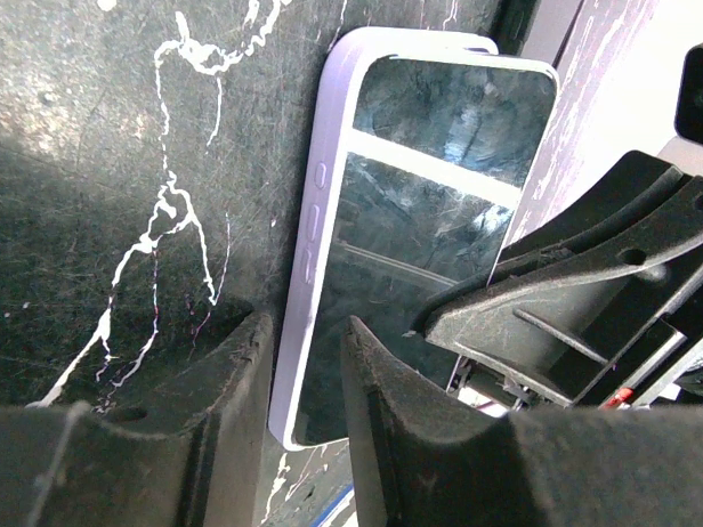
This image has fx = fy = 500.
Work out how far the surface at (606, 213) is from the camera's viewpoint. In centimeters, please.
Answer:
Approximately 20.3 centimeters
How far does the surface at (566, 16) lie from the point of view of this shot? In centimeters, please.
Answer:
Approximately 24.0 centimeters
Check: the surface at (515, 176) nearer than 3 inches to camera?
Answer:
No
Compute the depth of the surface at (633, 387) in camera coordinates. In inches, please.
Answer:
Approximately 8.0 inches
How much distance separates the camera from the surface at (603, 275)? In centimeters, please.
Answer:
Approximately 18.5 centimeters
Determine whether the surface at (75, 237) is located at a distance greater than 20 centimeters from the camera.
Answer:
No
